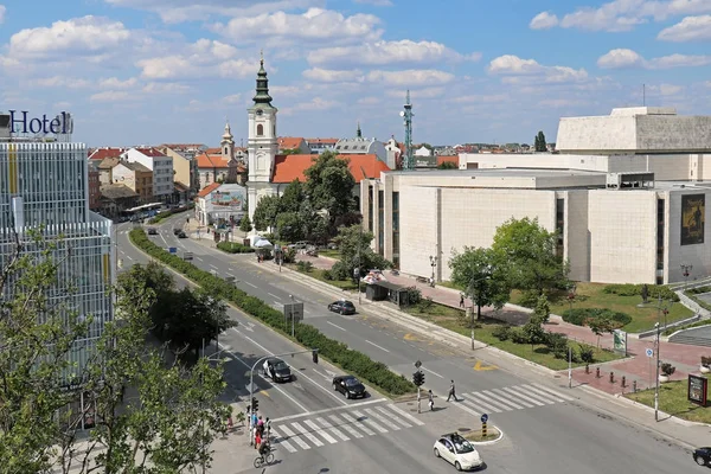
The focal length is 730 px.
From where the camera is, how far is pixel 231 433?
135 feet

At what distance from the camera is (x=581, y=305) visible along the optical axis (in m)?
71.0

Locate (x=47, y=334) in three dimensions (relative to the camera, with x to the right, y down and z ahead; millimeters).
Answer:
(-7802, 2481, 18531)

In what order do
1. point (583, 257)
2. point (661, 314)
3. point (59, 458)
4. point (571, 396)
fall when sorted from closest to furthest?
point (59, 458), point (571, 396), point (661, 314), point (583, 257)

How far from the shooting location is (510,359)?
2180 inches

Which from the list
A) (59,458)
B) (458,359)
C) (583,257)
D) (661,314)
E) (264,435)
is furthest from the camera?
(583,257)

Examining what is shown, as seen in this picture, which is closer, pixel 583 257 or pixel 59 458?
pixel 59 458

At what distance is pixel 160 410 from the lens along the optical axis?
1967 cm

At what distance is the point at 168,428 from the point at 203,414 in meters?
2.06

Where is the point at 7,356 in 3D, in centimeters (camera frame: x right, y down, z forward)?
(-878, 301, 1844)

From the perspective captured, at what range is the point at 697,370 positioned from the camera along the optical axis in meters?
52.5

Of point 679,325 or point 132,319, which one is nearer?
point 132,319

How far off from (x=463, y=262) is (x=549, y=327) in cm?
959

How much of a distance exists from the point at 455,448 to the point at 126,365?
20463 millimetres

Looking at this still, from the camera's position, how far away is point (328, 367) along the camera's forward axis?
53.8 meters

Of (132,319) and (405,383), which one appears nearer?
(132,319)

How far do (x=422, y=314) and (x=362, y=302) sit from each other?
28.6 feet

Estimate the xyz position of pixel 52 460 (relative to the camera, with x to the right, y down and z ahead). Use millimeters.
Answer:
(-15248, 11249, 36781)

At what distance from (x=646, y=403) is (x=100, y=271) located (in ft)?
110

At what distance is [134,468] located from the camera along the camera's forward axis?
19016 mm

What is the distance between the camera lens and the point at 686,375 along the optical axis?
51.3 metres

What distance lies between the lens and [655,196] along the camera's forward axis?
75.0 m

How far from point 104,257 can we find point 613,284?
177ft
